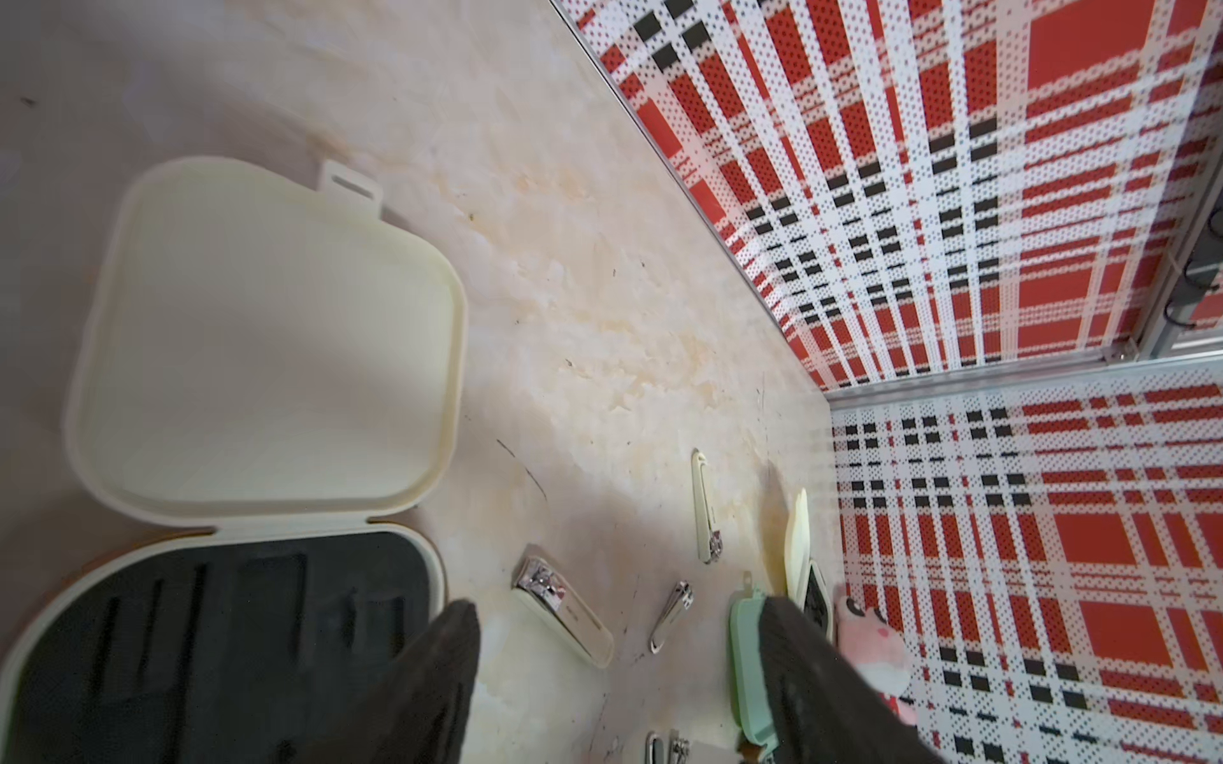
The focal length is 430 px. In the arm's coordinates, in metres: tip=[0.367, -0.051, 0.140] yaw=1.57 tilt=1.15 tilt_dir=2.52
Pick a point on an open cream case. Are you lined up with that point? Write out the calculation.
Open cream case: pixel (264, 344)
Going straight down, the gripper lands at: (379, 595)
Offset right in the image ≈ -0.055 m
Offset up in the image ≈ 0.073 m
Image right, in the arm's axes = (cos(yaw), sin(yaw)) = (cos(1.57), sin(1.57)) = (0.001, 1.000)
Image up, in the arm's axes = (-sin(yaw), cos(yaw)) = (-1.000, 0.001)
Move = offset right × image right + offset up × image up = -0.055 × (0.001, 1.000) + 0.073 × (-1.000, 0.001) = (-0.073, -0.055) m
New position = tip + move = (0.367, -0.051) + (-0.073, -0.055) = (0.294, -0.106) m
Length of the move = √((-0.073)² + (-0.055)²) = 0.091 m
Lined up (within 0.02 m)? 0.091 ≥ 0.02, so no
